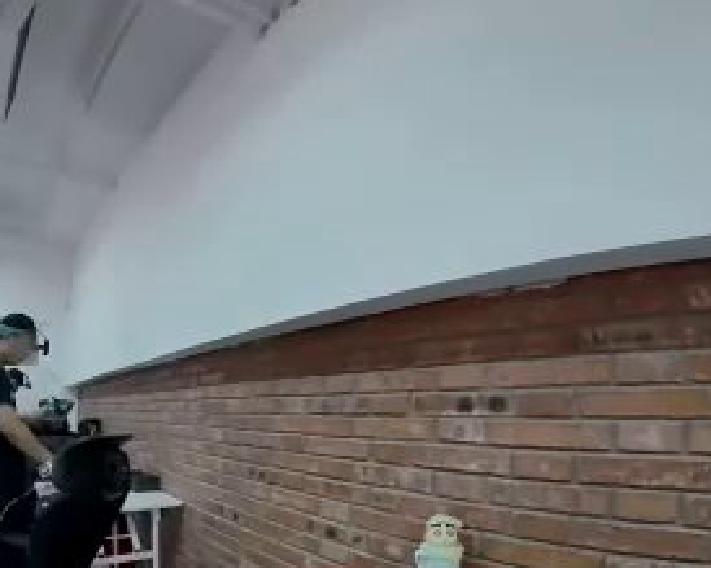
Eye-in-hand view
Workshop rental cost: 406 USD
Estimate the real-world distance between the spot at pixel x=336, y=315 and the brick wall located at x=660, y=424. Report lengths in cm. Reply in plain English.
The distance is about 74.1 cm.
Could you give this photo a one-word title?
Bricks
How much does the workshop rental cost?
The workshop rental costs 406 USD.
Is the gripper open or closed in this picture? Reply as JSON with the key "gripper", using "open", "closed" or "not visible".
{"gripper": "not visible"}
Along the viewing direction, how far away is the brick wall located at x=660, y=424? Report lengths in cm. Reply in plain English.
Depth: 55.1 cm.
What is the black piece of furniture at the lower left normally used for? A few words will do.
Sitting on
